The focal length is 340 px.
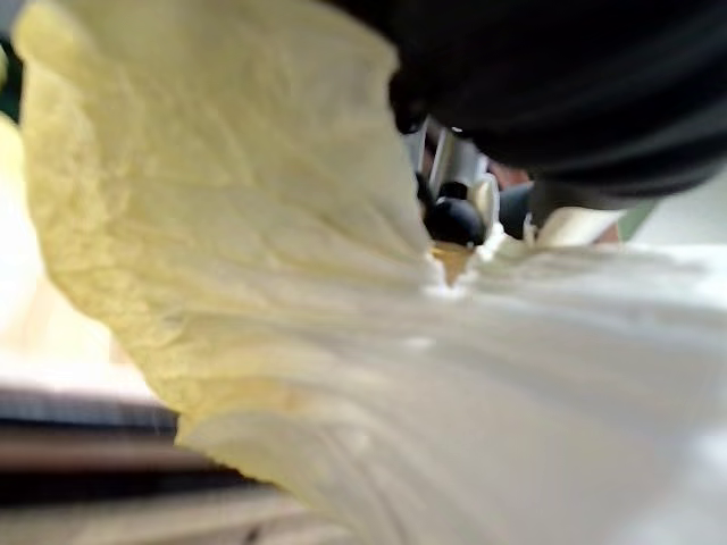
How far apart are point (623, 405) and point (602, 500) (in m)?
0.025

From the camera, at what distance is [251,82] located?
0.070m

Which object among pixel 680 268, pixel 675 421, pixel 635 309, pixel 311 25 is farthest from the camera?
pixel 680 268

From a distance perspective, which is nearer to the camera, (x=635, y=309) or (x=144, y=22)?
(x=144, y=22)

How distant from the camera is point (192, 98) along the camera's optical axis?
73 millimetres

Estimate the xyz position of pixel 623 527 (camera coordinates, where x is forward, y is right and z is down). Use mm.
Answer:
(77, 56, 55)

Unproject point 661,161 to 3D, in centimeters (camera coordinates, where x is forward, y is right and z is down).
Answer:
(10.3, 8.7, -3.7)

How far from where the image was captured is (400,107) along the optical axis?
0.232 feet

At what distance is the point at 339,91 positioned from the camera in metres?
0.069

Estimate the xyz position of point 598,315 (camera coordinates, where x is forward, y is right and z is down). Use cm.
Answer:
(10.1, 6.6, 0.9)

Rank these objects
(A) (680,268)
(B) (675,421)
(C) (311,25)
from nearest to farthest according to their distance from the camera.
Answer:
(C) (311,25) < (B) (675,421) < (A) (680,268)

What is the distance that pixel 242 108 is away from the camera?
73 millimetres

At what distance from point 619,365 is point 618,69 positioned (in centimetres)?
7.3

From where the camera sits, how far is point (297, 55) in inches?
2.51

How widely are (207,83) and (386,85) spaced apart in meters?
0.038

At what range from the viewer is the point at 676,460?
75 mm

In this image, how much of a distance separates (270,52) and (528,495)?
10.5cm

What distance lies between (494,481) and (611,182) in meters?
0.102

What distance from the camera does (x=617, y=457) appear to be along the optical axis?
3.01 inches

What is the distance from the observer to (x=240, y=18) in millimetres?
62

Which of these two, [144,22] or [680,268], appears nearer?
[144,22]

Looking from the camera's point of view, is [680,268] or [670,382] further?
[680,268]

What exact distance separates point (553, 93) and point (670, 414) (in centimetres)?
8.3
